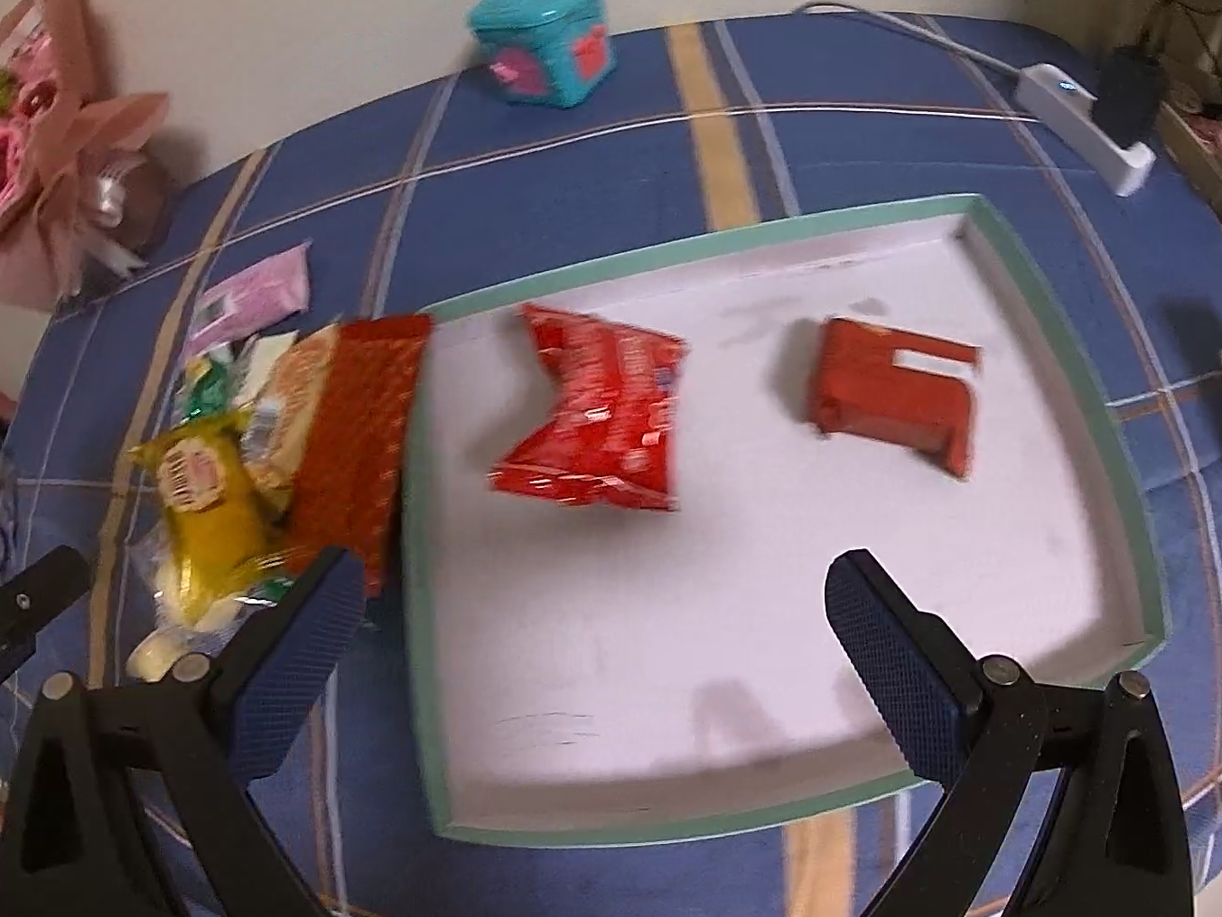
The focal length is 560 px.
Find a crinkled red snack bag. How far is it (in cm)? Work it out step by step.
Pixel: (595, 420)
Edges: (577, 505), (614, 322)
Size in pixels = sqrt((614 - 577)^2 + (505 - 322)^2) = 187 px
Physical size ≈ 7.1 cm
Distance = focal length * physical size / size in pixels = 560 * 7.1 / 187 = 21.3 cm
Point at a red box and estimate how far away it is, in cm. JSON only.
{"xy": [898, 397], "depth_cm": 18.8}
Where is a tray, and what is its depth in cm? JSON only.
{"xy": [1045, 455], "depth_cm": 18.2}
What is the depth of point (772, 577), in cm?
19.3
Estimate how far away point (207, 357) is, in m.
0.276
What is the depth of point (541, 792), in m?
0.171
